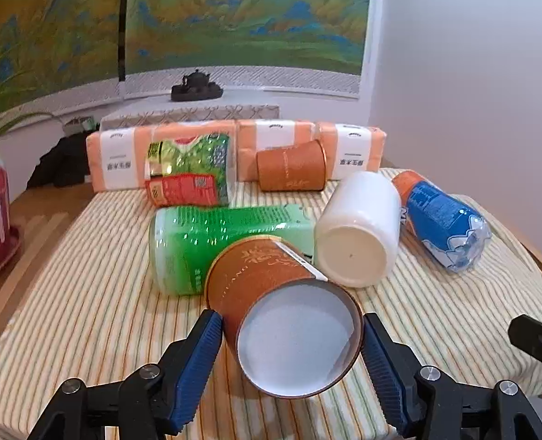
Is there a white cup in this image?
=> Yes.
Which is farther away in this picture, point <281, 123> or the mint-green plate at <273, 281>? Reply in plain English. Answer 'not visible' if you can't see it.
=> not visible
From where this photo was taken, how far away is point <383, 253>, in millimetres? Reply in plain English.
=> The range from the camera to point <383, 253> is 194 mm.
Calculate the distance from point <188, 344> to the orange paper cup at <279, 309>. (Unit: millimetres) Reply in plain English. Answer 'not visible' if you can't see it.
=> The Euclidean distance from point <188, 344> to the orange paper cup at <279, 309> measures 36 mm.
